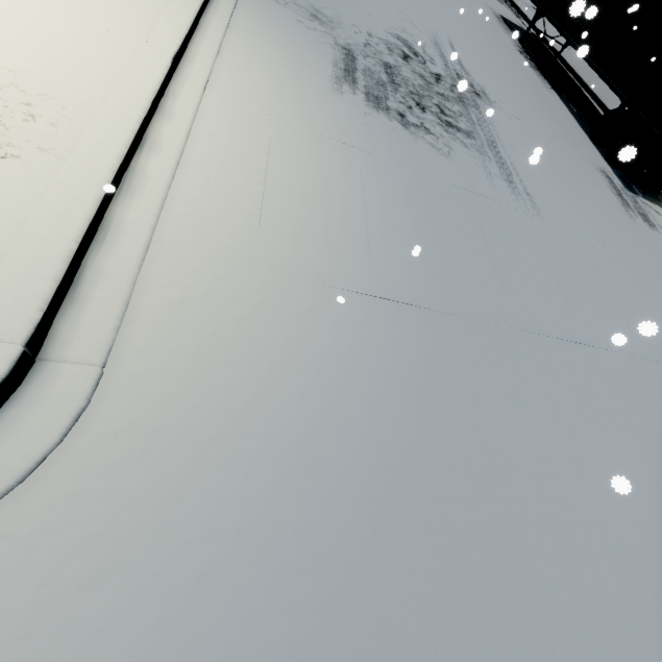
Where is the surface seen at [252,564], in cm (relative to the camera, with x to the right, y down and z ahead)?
(-52, 156, 222)

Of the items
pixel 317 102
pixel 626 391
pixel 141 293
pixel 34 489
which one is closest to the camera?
pixel 34 489

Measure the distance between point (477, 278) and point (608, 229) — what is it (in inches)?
219

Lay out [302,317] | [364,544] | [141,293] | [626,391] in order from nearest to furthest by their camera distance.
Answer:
1. [364,544]
2. [141,293]
3. [302,317]
4. [626,391]

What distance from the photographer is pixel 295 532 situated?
2.40 m

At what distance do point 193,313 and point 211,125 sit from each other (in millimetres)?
2891

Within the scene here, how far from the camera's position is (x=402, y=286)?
4145 mm

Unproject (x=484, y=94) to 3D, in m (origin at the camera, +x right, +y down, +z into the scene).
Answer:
(4.42, -6.82, 9.62)

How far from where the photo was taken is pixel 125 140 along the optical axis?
3.25 m

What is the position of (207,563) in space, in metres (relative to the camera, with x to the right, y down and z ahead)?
(-0.79, 1.49, 2.14)

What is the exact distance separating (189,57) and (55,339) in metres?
4.68

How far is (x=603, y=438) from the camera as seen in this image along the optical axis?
4.12m

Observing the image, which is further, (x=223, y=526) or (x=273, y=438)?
(x=273, y=438)

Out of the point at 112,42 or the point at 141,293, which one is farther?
the point at 112,42

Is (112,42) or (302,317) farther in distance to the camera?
(112,42)

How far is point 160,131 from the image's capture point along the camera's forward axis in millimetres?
3822

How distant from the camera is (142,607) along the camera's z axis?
1.93 meters

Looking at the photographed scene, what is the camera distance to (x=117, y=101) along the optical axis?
11.4 feet

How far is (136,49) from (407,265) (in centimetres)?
431

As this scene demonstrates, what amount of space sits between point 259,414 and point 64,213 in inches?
87.7

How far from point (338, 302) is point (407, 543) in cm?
228

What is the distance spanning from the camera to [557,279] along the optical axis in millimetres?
5693

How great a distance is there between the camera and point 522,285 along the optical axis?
17.1 ft
